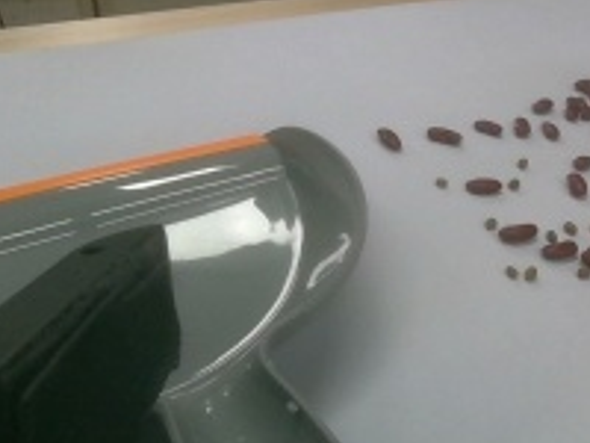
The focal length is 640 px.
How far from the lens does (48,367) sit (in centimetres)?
6.7

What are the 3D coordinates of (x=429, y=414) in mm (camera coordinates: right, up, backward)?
(39, -56, -181)

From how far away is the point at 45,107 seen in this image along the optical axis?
0.33 meters

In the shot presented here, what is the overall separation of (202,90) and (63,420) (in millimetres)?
294

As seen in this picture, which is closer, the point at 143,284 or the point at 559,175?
the point at 143,284

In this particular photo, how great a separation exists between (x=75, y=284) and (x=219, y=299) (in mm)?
141

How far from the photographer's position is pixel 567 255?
23.8cm

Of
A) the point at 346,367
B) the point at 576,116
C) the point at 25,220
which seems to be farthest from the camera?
the point at 576,116

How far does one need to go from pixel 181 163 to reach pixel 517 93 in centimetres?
20.3

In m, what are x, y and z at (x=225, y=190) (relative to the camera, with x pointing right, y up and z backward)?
(-0.027, 0.013, -0.265)

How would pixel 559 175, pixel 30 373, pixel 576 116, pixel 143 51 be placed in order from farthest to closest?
pixel 143 51, pixel 576 116, pixel 559 175, pixel 30 373

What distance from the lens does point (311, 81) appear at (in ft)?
1.19

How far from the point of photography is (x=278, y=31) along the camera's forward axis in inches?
16.65

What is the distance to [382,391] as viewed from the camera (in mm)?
188

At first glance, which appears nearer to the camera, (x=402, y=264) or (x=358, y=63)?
(x=402, y=264)

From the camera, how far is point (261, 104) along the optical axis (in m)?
0.34

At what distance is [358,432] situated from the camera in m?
0.18

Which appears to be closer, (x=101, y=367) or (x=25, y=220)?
(x=101, y=367)

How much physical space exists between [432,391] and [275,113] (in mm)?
184

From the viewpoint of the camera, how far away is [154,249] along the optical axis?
8.9 centimetres

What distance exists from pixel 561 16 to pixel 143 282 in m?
0.49

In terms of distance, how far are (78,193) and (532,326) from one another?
0.18 meters

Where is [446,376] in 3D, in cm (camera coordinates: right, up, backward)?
(4.7, -4.8, -19.2)
